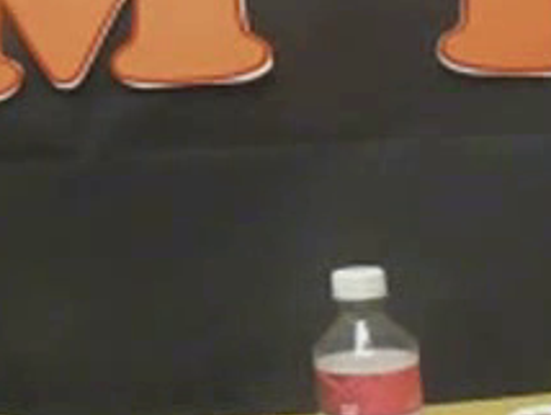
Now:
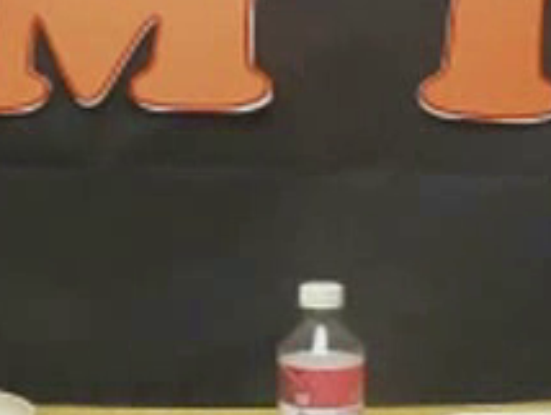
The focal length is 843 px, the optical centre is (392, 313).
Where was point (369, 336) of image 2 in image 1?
[418, 328]
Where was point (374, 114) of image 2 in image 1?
[390, 76]
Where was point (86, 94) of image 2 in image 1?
[63, 75]
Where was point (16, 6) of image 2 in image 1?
out of view
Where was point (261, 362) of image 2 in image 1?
[294, 363]
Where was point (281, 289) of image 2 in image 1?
[309, 278]
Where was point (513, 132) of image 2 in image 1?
[548, 86]
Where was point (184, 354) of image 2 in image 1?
[203, 356]
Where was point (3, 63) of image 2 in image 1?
out of view
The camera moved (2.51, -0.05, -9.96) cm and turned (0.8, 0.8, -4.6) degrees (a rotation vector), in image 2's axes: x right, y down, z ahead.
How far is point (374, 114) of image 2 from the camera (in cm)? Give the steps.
In image 1: (390, 76)
Lens distortion: too large to triangulate
Depth ≈ 82.4 cm
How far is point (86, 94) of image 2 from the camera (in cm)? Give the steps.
In image 1: (63, 75)
Lens distortion: too large to triangulate
Depth ≈ 79.3 cm
